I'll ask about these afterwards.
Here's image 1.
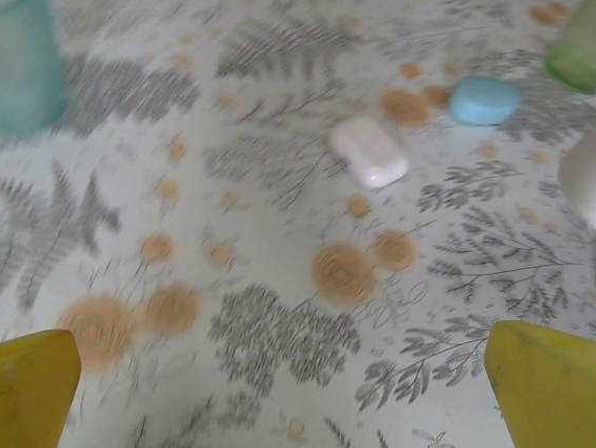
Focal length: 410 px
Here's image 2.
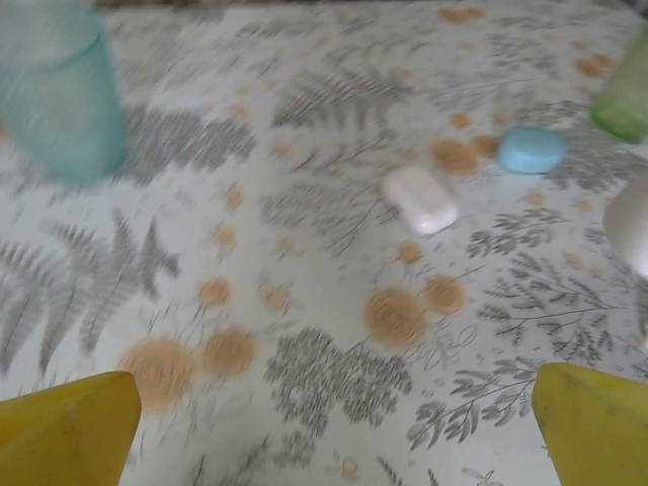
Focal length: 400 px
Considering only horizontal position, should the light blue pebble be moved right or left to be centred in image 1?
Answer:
Left
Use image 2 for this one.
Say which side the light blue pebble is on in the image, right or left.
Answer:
Right
